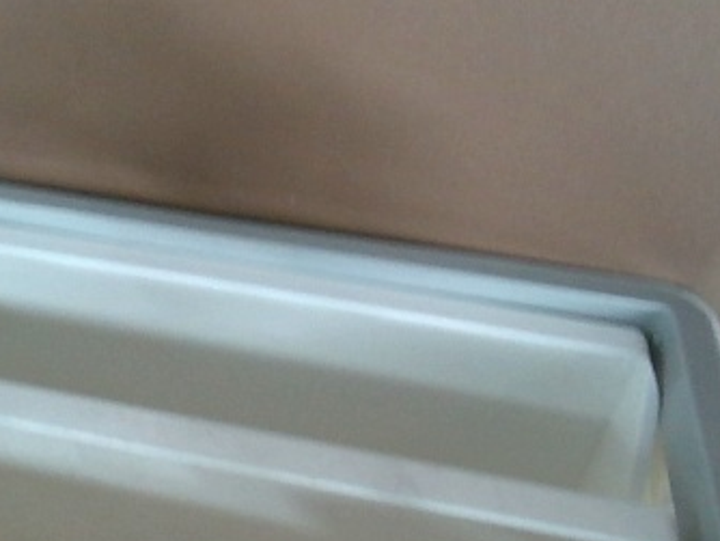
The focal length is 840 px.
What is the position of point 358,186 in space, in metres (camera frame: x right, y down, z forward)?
(-0.001, -0.024, 0.250)

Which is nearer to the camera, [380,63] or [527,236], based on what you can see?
[380,63]

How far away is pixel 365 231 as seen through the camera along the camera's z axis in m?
0.259

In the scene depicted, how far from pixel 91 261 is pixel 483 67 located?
126 millimetres

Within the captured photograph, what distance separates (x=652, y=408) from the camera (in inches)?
9.18

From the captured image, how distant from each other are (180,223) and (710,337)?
15.4cm

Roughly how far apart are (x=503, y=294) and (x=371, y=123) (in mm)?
62

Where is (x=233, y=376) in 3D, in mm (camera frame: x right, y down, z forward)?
(-41, 34, 268)

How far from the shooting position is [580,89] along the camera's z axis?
0.732 feet

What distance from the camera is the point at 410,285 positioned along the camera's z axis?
24.9 centimetres

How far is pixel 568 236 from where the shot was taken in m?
0.249

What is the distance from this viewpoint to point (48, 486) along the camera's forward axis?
205 mm

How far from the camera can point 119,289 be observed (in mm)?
255

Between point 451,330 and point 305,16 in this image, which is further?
point 451,330

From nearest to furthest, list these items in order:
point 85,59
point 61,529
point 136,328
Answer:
point 61,529
point 85,59
point 136,328

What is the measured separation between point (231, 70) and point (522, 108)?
7.9 cm

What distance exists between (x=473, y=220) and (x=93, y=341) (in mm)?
126

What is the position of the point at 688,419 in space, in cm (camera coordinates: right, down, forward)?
(8.1, 3.7, 21.5)

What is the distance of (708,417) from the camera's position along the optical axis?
211mm

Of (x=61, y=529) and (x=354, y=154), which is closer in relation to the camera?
(x=61, y=529)

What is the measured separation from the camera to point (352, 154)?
244mm

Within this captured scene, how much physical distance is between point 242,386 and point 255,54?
105 mm

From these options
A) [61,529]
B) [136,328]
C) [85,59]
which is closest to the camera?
[61,529]
